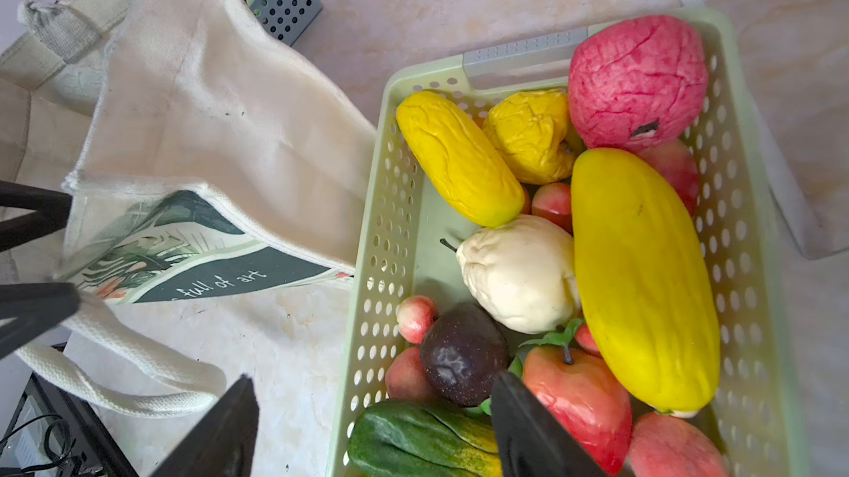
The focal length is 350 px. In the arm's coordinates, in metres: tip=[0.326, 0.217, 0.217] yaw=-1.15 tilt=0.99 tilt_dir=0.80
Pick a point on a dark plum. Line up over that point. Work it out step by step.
Dark plum: pixel (463, 354)
Spot straight below the gripper: (485, 375)
Gap right in the image ≈ -0.011 m
Gap up in the image ≈ 0.012 m
Image right, in the arm's axes = (cos(yaw), sin(yaw)) = (cos(-1.15), sin(-1.15)) = (0.408, -0.913)
Image up, in the arm's axes = (-sin(yaw), cos(yaw)) = (0.913, 0.408)
Move = gap right × image right + gap up × image up = -0.011 × (0.408, -0.913) + 0.012 × (0.913, 0.408) = (0.006, 0.015) m
New position = tip + move = (0.326, 0.217) + (0.006, 0.015) = (0.332, 0.232) m
Length of the move = √(0.006² + 0.015²) = 0.016 m
Lined up before the move (within 0.02 m)? 0.016 < 0.02, so yes
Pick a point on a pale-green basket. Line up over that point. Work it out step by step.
Pale-green basket: pixel (369, 234)
Spot straight below the gripper: (485, 375)
Gap right in the image ≈ -0.066 m
Gap up in the image ≈ 0.089 m
Image right, in the arm's axes = (cos(yaw), sin(yaw)) = (cos(-1.15), sin(-1.15)) = (0.408, -0.913)
Image up, in the arm's axes = (-sin(yaw), cos(yaw)) = (0.913, 0.408)
Move = gap right × image right + gap up × image up = -0.066 × (0.408, -0.913) + 0.089 × (0.913, 0.408) = (0.054, 0.097) m
New position = tip + move = (0.326, 0.217) + (0.054, 0.097) = (0.380, 0.314) m
Length of the move = √(0.054² + 0.097²) = 0.111 m
Lined up before the move (within 0.02 m)? 0.111 ≥ 0.02, so no
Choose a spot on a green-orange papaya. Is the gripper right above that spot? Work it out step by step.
Green-orange papaya: pixel (422, 452)
Spot straight below the gripper: (485, 375)
Gap right in the image ≈ -0.040 m
Gap up in the image ≈ -0.038 m
Image right, in the arm's axes = (cos(yaw), sin(yaw)) = (cos(-1.15), sin(-1.15)) = (0.408, -0.913)
Image up, in the arm's axes = (-sin(yaw), cos(yaw)) = (0.913, 0.408)
Move = gap right × image right + gap up × image up = -0.040 × (0.408, -0.913) + (-0.038) × (0.913, 0.408) = (-0.051, 0.021) m
New position = tip + move = (0.326, 0.217) + (-0.051, 0.021) = (0.275, 0.238) m
Length of the move = √((-0.051)² + 0.021²) = 0.055 m
Lined up (within 0.02 m)? 0.055 ≥ 0.02, so no
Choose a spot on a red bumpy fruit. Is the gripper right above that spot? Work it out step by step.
Red bumpy fruit: pixel (636, 81)
Spot straight below the gripper: (485, 375)
Gap right in the image ≈ 0.104 m
Gap up in the image ≈ 0.128 m
Image right, in the arm's axes = (cos(yaw), sin(yaw)) = (cos(-1.15), sin(-1.15)) = (0.408, -0.913)
Image up, in the arm's axes = (-sin(yaw), cos(yaw)) = (0.913, 0.408)
Move = gap right × image right + gap up × image up = 0.104 × (0.408, -0.913) + 0.128 × (0.913, 0.408) = (0.159, -0.043) m
New position = tip + move = (0.326, 0.217) + (0.159, -0.043) = (0.485, 0.174) m
Length of the move = √(0.159² + (-0.043)²) = 0.165 m
Lined up (within 0.02 m)? 0.165 ≥ 0.02, so no
